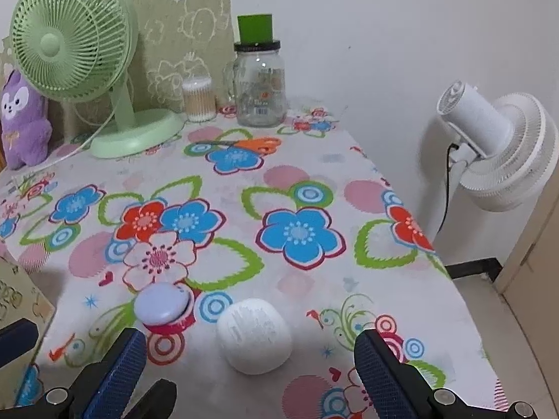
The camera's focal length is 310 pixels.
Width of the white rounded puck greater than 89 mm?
no
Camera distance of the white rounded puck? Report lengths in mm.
188 mm
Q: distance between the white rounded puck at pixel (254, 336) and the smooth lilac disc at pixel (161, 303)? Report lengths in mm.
80 mm
